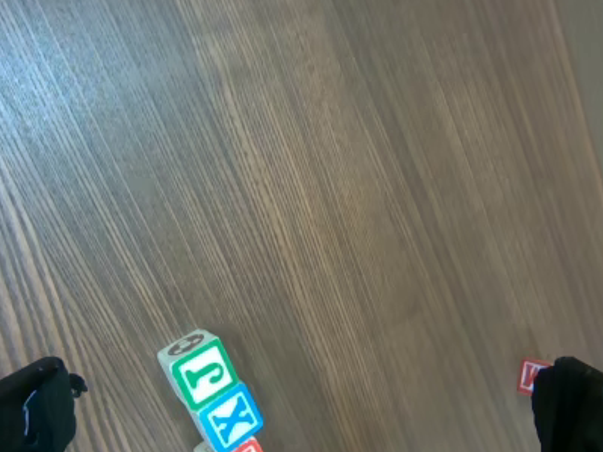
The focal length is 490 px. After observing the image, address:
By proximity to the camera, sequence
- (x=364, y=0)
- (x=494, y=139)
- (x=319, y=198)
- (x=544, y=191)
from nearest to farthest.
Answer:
(x=319, y=198) < (x=364, y=0) < (x=494, y=139) < (x=544, y=191)

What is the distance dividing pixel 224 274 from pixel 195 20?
0.511 ft

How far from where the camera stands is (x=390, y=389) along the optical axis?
0.36m

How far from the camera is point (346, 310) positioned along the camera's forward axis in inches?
13.53

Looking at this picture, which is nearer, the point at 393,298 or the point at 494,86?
the point at 393,298

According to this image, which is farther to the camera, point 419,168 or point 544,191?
point 544,191

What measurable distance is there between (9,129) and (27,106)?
0.01 meters

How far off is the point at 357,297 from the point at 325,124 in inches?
4.84

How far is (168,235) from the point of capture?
28.5 cm

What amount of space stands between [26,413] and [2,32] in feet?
0.77

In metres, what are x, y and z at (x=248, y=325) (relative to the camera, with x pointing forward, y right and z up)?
(0.308, -0.033, -0.062)

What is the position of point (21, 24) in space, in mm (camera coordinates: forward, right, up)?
(251, -144, 104)

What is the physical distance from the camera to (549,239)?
0.46 m

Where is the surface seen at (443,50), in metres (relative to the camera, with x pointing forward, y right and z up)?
(0.397, 0.117, 0.145)

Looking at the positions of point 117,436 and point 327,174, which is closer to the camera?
point 117,436

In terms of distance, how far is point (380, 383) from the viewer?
0.36m

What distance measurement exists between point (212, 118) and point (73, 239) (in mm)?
105

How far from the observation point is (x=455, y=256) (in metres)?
0.40

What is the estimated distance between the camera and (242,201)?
0.31m

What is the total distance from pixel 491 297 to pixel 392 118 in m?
0.18

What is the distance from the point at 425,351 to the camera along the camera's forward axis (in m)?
0.38

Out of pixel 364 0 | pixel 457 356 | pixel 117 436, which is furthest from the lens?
pixel 457 356

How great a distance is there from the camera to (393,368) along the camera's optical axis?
0.36 meters
